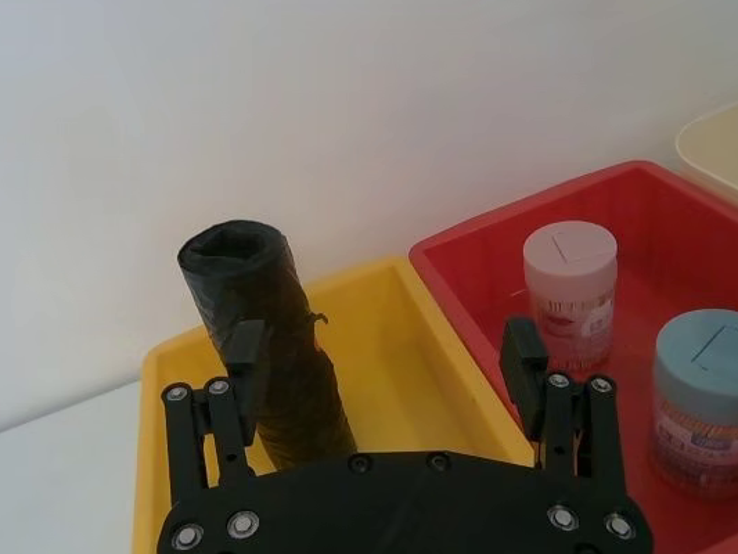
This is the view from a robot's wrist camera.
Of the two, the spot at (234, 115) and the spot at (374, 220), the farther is the spot at (374, 220).
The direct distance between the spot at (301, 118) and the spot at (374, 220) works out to 9.5 cm.
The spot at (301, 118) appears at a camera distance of 35.6 cm.
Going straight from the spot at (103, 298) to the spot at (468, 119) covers 29.3 cm.
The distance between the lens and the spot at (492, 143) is 41.5 cm.
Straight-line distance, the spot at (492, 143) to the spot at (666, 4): 16.4 cm.
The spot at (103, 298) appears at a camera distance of 38.7 cm.
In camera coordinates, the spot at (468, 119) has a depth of 39.9 cm.
